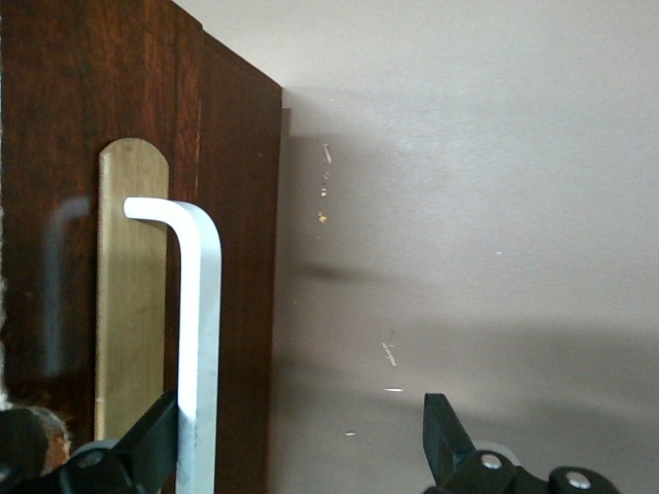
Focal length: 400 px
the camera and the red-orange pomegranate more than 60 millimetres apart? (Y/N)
Red-orange pomegranate not found
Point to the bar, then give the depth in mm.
(201, 329), 133 millimetres
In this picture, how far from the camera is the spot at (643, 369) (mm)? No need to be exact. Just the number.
214
